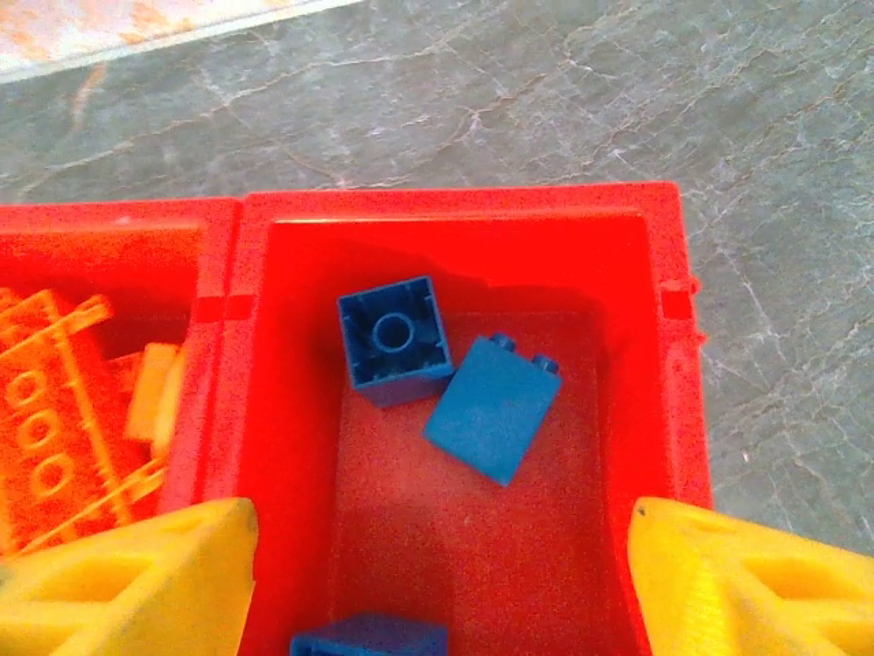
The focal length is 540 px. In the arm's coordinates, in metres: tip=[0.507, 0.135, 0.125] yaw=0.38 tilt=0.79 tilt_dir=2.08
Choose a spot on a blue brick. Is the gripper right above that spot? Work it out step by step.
Blue brick: at (362, 634)
Spot straight below the gripper: (481, 513)
Error right in the picture ≈ -0.034 m
Error up in the picture ≈ -0.034 m
Picture right, in the arm's axes = (cos(yaw), sin(yaw)) = (cos(0.38), sin(0.38)) = (0.929, 0.371)
Picture up, in the arm's axes = (-sin(yaw), cos(yaw)) = (-0.371, 0.929)
Move = error right × picture right + error up × picture up = -0.034 × (0.929, 0.371) + (-0.034) × (-0.371, 0.929) = (-0.019, -0.044) m
Target = tip + move = (0.507, 0.135) + (-0.019, -0.044) = (0.488, 0.091) m
Distance to move = √((-0.019)² + (-0.044)²) = 0.048 m
Lined up (within 0.02 m)? 0.048 ≥ 0.02, so no
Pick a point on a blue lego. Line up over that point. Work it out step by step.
Blue lego: at (489, 413)
Spot straight below the gripper: (481, 513)
Error right in the picture ≈ 0.006 m
Error up in the picture ≈ 0.030 m
Picture right, in the arm's axes = (cos(yaw), sin(yaw)) = (cos(0.38), sin(0.38)) = (0.929, 0.371)
Picture up, in the arm's axes = (-sin(yaw), cos(yaw)) = (-0.371, 0.929)
Move = error right × picture right + error up × picture up = 0.006 × (0.929, 0.371) + 0.030 × (-0.371, 0.929) = (-0.006, 0.030) m
Target = tip + move = (0.507, 0.135) + (-0.006, 0.030) = (0.501, 0.165) m
Distance to move = √((-0.006)² + 0.030²) = 0.031 m
Lined up before moving (within 0.02 m)? 0.031 ≥ 0.02, so no
